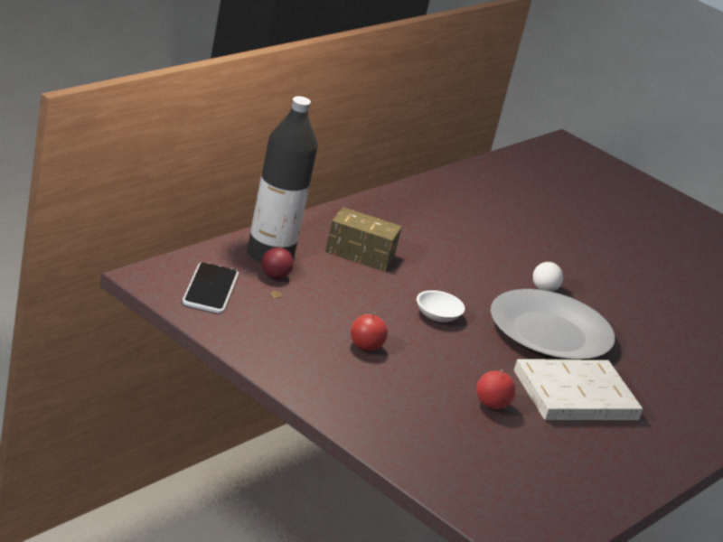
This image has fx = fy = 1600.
### In this photo, does the bottle near (284, 183) lie less than 4 metres from the point the shot was taken from? Reply YES or NO.
YES

### Which of the plate near (552, 323) or point (602, 78) is the shorter distance from the camera?
plate near (552, 323)

### Depth estimate for point (313, 197), please. Use meters.
3.45

### What's the z-distance of the phone near (211, 287) from the camera? Use meters.
2.78

